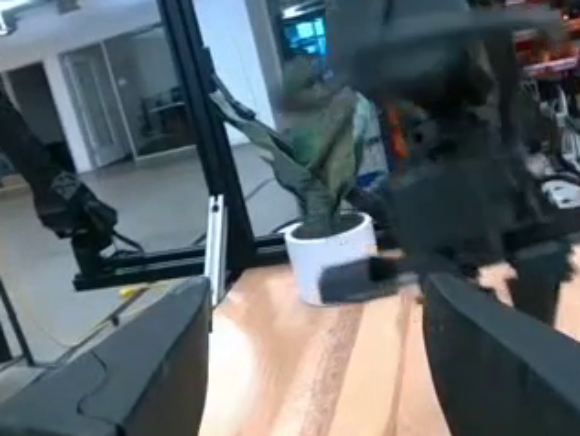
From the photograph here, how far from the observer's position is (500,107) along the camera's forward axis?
0.300m

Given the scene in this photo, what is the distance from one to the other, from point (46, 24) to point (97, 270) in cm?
441.6

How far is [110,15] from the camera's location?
461.4cm

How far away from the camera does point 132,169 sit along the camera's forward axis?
4678 mm

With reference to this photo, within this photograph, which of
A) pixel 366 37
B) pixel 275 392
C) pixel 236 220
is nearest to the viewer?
pixel 366 37

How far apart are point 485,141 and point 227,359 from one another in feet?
1.190

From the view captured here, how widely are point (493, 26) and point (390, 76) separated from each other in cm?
4.7

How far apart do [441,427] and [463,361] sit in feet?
1.129

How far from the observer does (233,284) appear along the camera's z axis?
77.2 cm

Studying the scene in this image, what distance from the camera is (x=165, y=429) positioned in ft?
0.244

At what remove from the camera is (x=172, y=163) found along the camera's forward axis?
462.1 centimetres

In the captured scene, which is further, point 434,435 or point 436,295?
point 434,435

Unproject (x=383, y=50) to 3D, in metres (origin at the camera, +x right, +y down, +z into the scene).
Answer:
(0.039, -0.071, 0.250)

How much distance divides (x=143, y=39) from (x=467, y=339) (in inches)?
193.34

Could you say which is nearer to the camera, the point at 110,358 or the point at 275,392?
the point at 110,358

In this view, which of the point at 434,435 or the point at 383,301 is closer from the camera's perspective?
the point at 434,435

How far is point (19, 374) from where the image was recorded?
2787mm

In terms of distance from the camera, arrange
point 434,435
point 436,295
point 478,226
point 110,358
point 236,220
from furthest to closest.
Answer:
point 236,220 > point 434,435 > point 478,226 > point 436,295 > point 110,358

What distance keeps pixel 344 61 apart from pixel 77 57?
16.019 feet

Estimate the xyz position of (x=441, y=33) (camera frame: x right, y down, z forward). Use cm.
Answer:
(6.2, -7.6, 24.5)

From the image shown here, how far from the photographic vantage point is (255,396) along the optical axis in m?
0.497

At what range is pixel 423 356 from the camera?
0.498 metres

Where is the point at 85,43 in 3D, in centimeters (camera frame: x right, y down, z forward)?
(-166.0, -141.3, 464.1)
